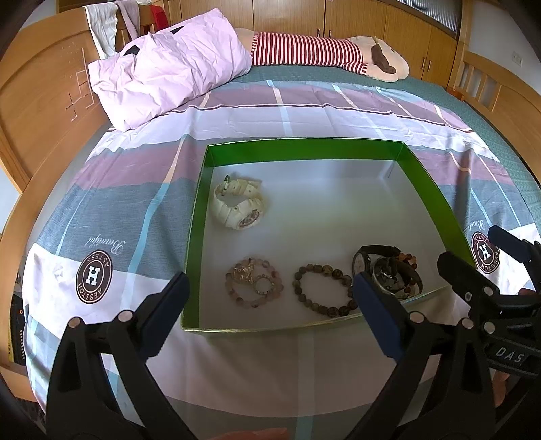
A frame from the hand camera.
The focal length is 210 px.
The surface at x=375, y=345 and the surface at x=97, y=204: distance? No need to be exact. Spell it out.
four hundred sixty-two millimetres

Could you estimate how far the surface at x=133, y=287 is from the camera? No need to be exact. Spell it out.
two hundred millimetres

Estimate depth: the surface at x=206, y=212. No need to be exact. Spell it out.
two hundred fifteen millimetres

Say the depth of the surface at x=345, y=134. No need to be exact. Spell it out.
three hundred eighty-three millimetres

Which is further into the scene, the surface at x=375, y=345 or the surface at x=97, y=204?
the surface at x=97, y=204

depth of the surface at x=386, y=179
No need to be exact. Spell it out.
three hundred one millimetres

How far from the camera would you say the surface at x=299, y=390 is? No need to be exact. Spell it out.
one hundred forty-one millimetres

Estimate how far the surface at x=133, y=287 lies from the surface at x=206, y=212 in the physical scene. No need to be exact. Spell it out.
one hundred thirty-three millimetres

